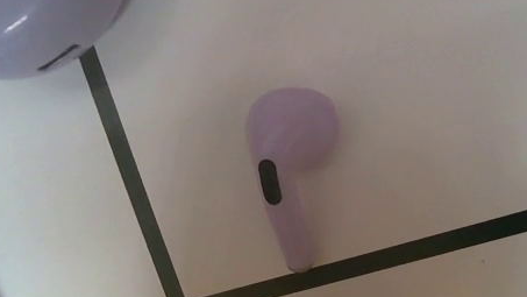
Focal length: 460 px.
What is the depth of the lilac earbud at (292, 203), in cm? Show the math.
True size: about 3.3 cm
Edge pixels: (292, 87), (292, 270)
Size in pixels = 270 - 87 = 183 px
Distance = focal length * true size / size in pixels = 460 * 3.3 / 183 = 8.3 cm
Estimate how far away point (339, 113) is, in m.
0.084
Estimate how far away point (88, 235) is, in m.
0.095
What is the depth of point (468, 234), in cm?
8.6
